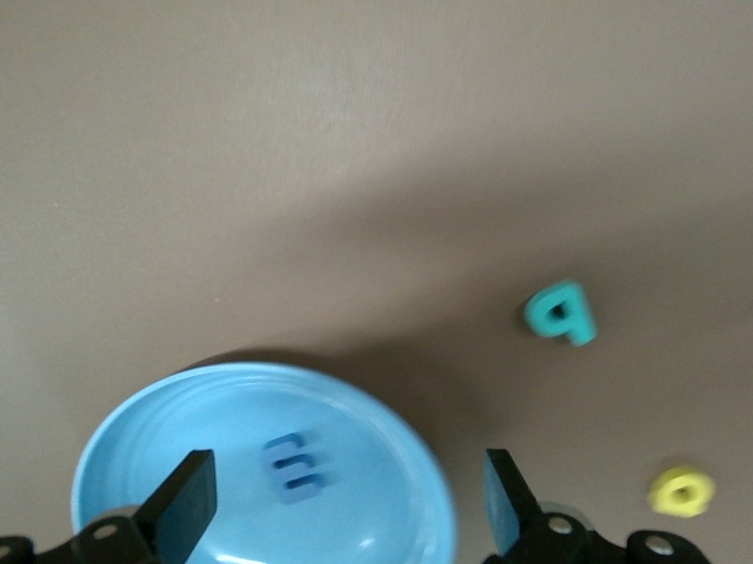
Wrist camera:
> What's the range from the camera to the blue plate at (388,436)? Use m.
Approx. 0.227 metres
> In this wrist-cam shot, is the blue plate at (388,436) on the left or the right side of the fingers?
Right
